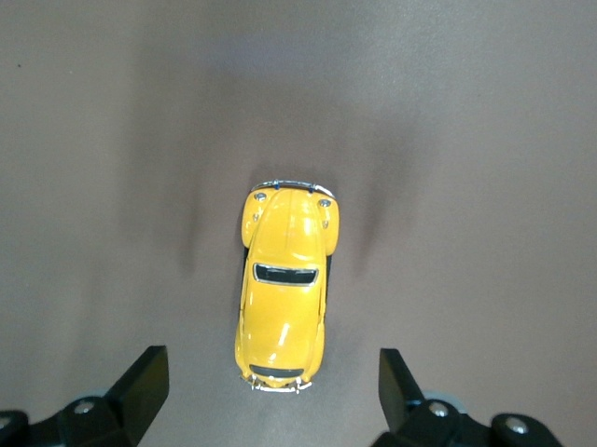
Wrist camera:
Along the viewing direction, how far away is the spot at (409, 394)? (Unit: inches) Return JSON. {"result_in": 4.5}
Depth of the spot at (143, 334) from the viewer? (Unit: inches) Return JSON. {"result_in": 8.0}
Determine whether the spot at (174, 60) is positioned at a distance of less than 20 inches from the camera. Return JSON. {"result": true}
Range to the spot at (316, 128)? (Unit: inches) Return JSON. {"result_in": 7.3}
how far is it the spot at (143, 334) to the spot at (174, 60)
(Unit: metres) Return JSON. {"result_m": 0.148}
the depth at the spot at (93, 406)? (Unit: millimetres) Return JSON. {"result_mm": 106}
